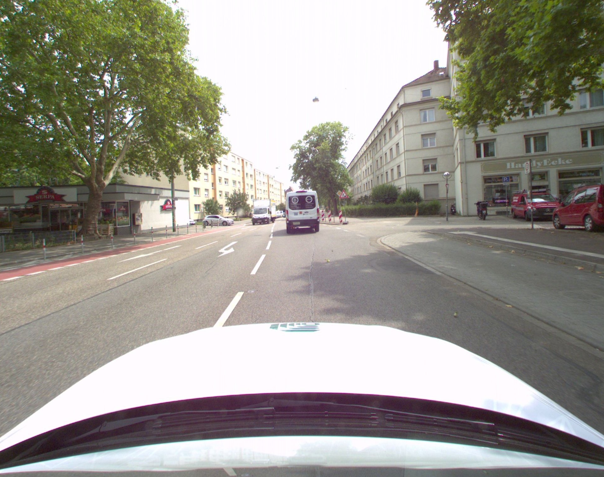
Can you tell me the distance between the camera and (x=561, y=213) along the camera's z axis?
14079 mm

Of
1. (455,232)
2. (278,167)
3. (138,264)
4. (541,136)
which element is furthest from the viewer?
(278,167)

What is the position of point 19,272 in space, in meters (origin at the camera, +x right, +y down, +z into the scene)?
(-8.86, 1.04, 9.35)

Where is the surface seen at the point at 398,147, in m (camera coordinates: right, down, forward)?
(13.19, -12.42, 41.62)

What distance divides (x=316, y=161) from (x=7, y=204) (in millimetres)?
41847

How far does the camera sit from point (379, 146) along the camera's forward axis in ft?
173

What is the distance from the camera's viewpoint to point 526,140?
25343 millimetres

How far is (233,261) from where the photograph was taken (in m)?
9.04

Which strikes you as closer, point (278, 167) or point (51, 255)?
point (51, 255)

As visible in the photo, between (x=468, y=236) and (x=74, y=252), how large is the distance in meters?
17.9

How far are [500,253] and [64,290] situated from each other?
11.0 m

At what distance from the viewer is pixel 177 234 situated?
25764 millimetres

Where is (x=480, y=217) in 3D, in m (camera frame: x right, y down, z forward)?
(14.38, -1.76, 25.24)

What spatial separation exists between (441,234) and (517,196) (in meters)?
14.2

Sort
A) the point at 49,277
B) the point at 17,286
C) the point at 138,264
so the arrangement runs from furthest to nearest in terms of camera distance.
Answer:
the point at 138,264 → the point at 49,277 → the point at 17,286

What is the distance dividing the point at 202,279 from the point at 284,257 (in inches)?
132

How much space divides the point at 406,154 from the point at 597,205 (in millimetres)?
27766

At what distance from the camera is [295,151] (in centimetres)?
5295

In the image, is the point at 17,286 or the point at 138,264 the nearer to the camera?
the point at 17,286

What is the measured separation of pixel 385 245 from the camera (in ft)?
38.3

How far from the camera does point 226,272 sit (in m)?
7.52

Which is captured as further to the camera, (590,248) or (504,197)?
(504,197)

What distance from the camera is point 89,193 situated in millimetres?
22476
